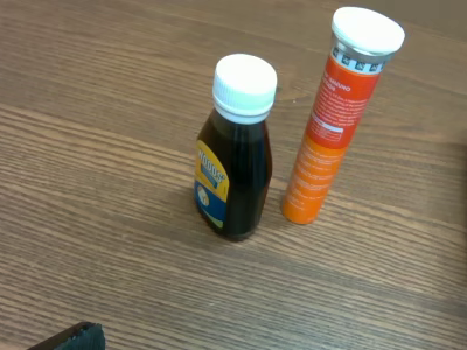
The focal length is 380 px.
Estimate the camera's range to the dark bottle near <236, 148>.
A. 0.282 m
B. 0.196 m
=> B
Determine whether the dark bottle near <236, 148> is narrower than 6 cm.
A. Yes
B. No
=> A
